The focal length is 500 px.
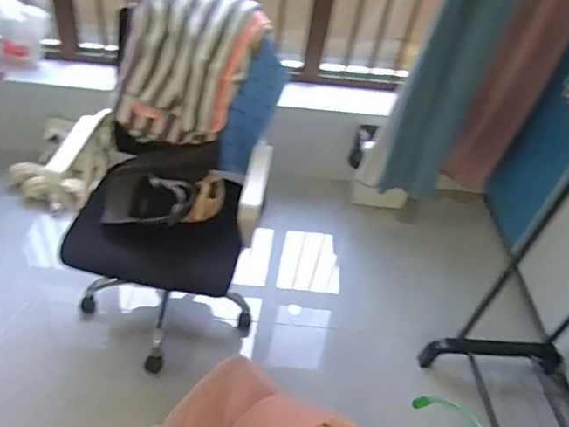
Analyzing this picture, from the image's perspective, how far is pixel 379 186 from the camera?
209.7 cm

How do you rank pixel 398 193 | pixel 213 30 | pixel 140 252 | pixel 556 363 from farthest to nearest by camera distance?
pixel 398 193, pixel 556 363, pixel 140 252, pixel 213 30

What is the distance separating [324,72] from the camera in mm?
2203

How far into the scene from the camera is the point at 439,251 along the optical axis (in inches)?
86.79

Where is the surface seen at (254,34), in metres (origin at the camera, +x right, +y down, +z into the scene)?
(-0.078, -0.448, 1.283)

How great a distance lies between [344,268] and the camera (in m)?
2.376

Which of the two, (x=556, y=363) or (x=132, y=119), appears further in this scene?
(x=556, y=363)

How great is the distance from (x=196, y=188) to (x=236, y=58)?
342mm

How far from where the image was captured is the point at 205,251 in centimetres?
143.3

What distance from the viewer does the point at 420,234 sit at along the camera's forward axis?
221.4 cm

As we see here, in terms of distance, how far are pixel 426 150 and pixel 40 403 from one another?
1.578 m

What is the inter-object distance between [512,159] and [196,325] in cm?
134.1

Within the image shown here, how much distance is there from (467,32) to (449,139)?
403mm

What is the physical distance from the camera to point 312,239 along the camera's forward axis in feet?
9.737

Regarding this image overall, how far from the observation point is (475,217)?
2127mm

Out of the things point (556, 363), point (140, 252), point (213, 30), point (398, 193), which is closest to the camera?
point (213, 30)

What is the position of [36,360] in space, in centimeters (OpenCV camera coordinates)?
(-78.2, 46.2, 150.0)

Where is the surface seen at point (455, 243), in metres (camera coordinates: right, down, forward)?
(0.714, 0.127, 2.180)

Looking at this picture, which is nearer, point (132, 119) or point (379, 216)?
point (132, 119)

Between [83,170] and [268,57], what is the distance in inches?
24.45

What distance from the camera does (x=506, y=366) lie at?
168.4 centimetres

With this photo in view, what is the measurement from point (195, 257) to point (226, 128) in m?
0.376

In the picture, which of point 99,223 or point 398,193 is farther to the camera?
point 398,193
